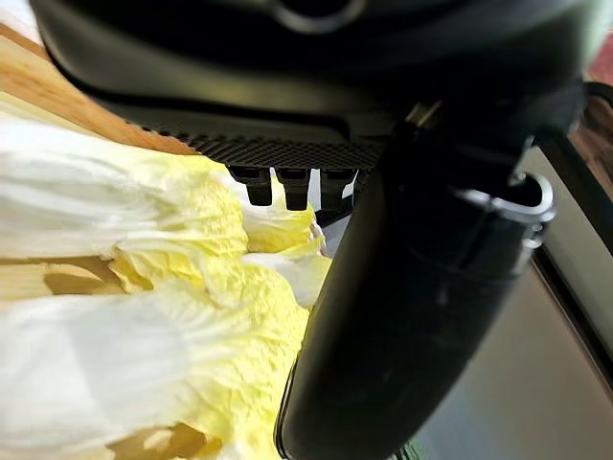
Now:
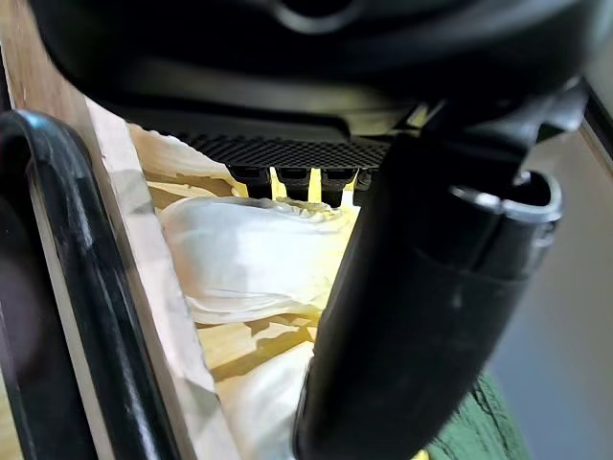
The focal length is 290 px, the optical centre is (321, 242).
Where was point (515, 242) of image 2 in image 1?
on the gripper
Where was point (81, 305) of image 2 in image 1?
out of view
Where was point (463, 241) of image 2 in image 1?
on the gripper
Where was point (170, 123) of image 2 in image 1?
on the gripper
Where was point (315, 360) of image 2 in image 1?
on the gripper
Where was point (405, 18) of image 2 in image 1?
on the gripper
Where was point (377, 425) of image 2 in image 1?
on the gripper
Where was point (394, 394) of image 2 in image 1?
on the gripper
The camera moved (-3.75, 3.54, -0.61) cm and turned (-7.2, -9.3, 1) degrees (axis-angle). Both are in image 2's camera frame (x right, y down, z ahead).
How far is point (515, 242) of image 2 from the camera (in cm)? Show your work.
Match in image 1: it moves with the camera, so can't triangulate
Depth by eye ≈ 4.8 cm
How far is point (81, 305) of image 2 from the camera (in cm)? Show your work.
Match in image 1: out of view, so can't triangulate
Depth by eye ≈ 10.2 cm
